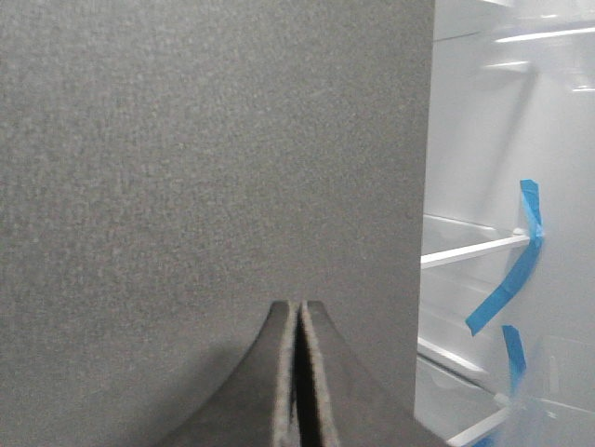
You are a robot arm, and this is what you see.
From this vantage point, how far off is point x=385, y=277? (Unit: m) I'd say 0.207 m.
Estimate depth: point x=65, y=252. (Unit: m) About 0.122 m.
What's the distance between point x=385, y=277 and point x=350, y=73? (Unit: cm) I'd say 9.1 cm.
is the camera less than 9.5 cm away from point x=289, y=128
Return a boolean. false
